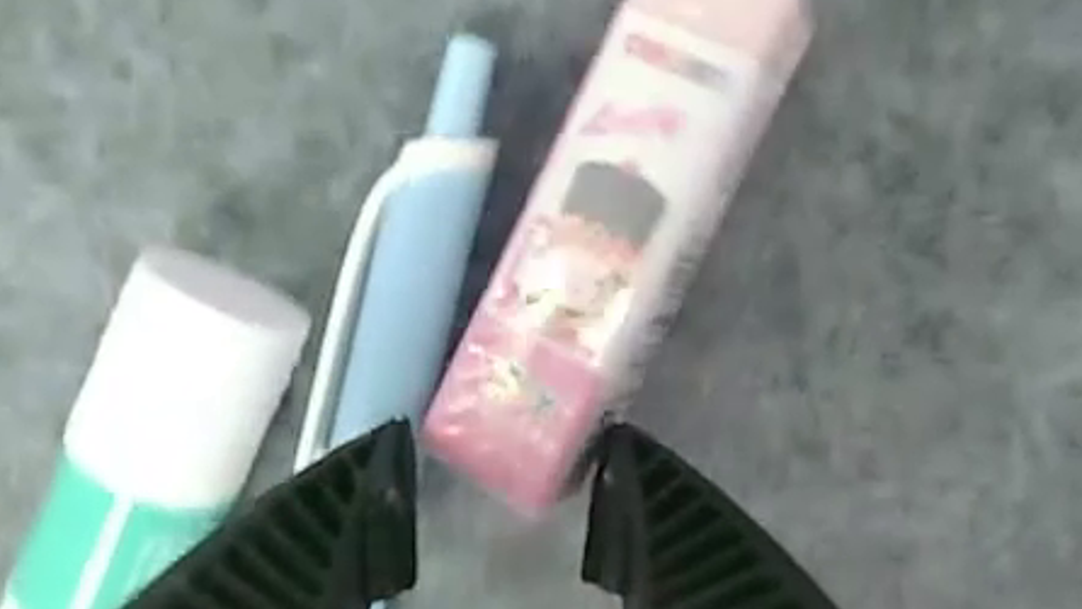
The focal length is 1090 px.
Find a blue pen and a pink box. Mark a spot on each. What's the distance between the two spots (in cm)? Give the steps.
Blue pen: pixel (401, 268), depth ~ 13.0 cm
Pink box: pixel (624, 253), depth ~ 12.0 cm
Offset in the image plane ~ 2.6 cm
Depth offset = 13.0 - 12.0 = 1.0 cm
Straight-line distance = sqrt(offset in the image plane**2 + depth offset**2) = sqrt(2.6**2 + 1.0**2) = 2.8 cm
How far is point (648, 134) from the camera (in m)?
0.12
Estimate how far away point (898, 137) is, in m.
0.13
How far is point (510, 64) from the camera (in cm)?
13.2
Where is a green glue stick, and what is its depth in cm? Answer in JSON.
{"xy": [110, 484], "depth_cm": 12.3}
